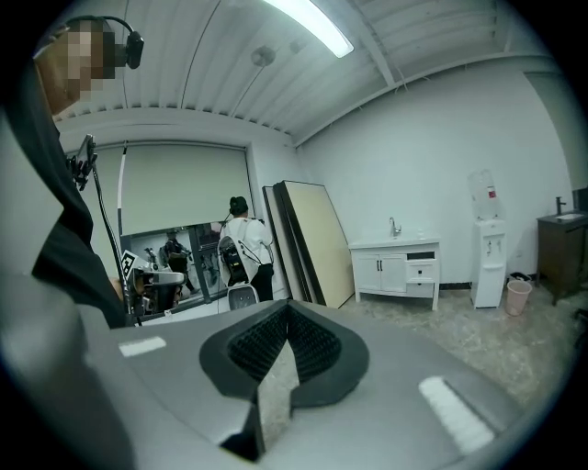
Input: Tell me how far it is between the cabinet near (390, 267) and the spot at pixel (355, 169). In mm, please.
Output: The cabinet near (390, 267) and the spot at pixel (355, 169) sit about 1489 mm from each other.
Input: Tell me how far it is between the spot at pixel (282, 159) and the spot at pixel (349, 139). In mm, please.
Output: The spot at pixel (282, 159) and the spot at pixel (349, 139) sit about 1188 mm from each other.
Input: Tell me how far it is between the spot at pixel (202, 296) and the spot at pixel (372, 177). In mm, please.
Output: The spot at pixel (202, 296) and the spot at pixel (372, 177) sit about 2859 mm from each other.
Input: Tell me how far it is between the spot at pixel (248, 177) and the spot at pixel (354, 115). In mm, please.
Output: The spot at pixel (248, 177) and the spot at pixel (354, 115) sit about 1988 mm from each other.
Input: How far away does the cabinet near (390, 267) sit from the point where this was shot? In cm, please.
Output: The cabinet near (390, 267) lies at roughly 133.4 cm from the camera.
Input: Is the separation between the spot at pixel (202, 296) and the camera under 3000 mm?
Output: yep
